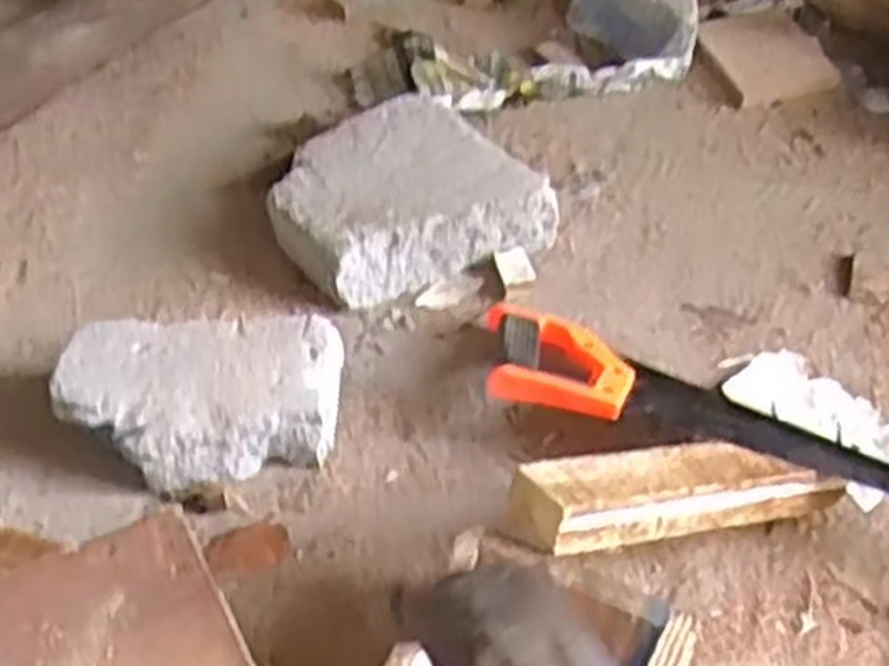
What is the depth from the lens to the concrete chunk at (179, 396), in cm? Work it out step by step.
Opposite edges: (50, 408), (339, 397)
Real size across the line of sight ≈ 22.1 cm
Apparent size = √((339 - 50)² + (408 - 397)²) = 289 px
Focal length ≈ 1150 px
Depth = focal length × real size / apparent size = 1150 × 22.1 / 289 = 87.9 cm
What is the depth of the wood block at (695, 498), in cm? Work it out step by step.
Opposite edges: (503, 524), (846, 483)
Real size across the line of sight ≈ 23.7 cm
Apparent size = √((846 - 503)² + (524 - 483)²) = 345 px
Depth = focal length × real size / apparent size = 1150 × 23.7 / 345 = 79.0 cm
